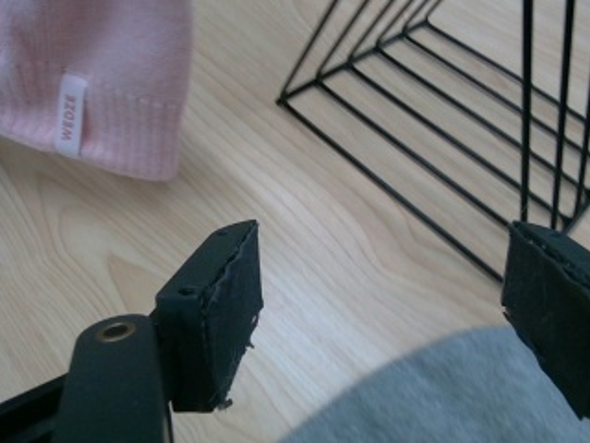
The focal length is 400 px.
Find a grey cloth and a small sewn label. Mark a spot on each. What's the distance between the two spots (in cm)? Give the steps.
Grey cloth: at (467, 392), depth ≈ 17.3 cm
Small sewn label: at (72, 83), depth ≈ 19.0 cm
Gap across the image ≈ 23.0 cm
Depth gap = 19.0 − 17.3 = 1.7 cm
Straight-line distance = √(gap across the image² + depth gap²) = √(23.0² + 1.7²) = 23.1 cm
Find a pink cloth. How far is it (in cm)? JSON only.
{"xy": [113, 41], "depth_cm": 18.2}
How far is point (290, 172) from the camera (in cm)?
23.9
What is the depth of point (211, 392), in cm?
6.9
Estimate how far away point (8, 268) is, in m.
0.19
